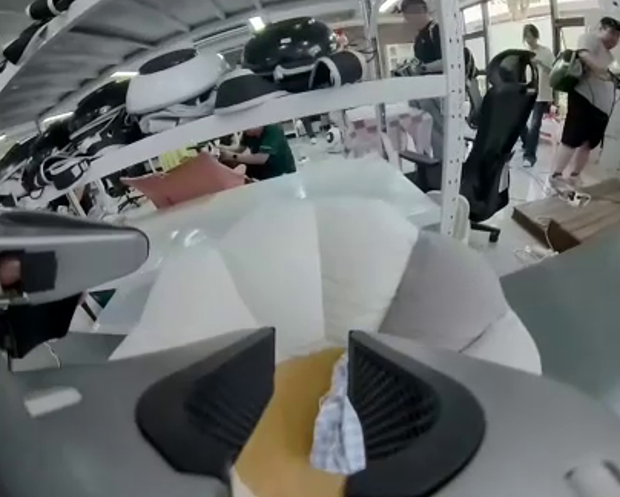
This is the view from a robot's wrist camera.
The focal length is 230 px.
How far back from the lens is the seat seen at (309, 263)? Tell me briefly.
About 51.6 cm.
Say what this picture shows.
A close-up view from a gripper with a small cloth at its jaws, in a cluttered workroom with shelves of equipment and people in the background.
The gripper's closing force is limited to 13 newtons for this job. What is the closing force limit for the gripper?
The closing force limit is 13 newtons.
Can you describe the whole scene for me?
A gripper with two dark ribbed jaws is in the foreground, with a small pale cloth at its jaws and white, tan and grey surfaces beyond it. Behind is a busy indoor workspace with white metal shelving that holds black and white equipment. Several people are in the background, and a black office chair stands near the shelving on the right.
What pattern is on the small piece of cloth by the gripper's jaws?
A light checked pattern
